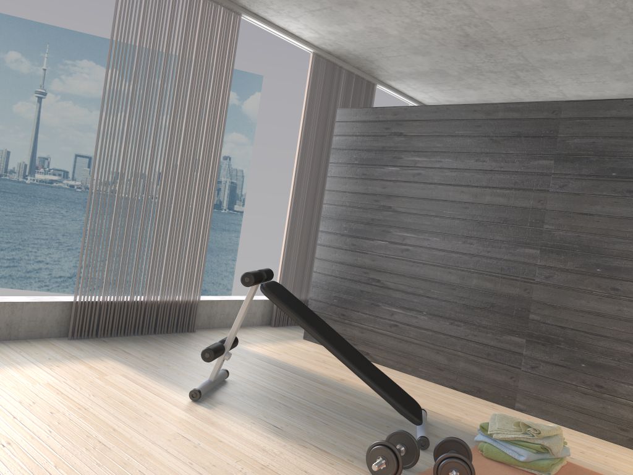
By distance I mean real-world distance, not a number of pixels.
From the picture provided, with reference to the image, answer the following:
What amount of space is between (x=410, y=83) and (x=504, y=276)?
298 cm

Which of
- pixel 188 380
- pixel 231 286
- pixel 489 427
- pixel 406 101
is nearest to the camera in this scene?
pixel 489 427

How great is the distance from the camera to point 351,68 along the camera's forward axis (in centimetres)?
575

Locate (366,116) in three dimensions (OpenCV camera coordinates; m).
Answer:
(0.44, -1.06, 4.80)

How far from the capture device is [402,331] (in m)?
4.39

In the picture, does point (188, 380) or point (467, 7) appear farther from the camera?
point (467, 7)

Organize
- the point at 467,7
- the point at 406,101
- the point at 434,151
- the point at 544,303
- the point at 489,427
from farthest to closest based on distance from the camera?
the point at 406,101 → the point at 434,151 → the point at 467,7 → the point at 544,303 → the point at 489,427

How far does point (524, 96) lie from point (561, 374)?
3408 mm

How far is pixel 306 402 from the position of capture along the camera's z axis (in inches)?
129

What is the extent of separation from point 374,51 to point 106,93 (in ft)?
97.3

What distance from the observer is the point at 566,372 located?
3.58m

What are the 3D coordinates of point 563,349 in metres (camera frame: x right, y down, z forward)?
(1.62, 0.74, 3.60)

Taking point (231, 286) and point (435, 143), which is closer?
point (435, 143)

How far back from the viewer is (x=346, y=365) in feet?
9.64

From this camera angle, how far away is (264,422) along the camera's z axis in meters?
2.87

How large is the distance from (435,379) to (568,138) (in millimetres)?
1974

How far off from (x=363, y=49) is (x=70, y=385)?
151 inches

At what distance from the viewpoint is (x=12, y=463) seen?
6.77 ft

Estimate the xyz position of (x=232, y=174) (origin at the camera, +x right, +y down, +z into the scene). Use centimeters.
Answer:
(-519, -392, 3394)

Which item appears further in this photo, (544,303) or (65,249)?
(65,249)

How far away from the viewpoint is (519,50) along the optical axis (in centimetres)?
462

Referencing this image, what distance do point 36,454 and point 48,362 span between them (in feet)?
4.13

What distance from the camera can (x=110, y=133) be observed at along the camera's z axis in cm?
390
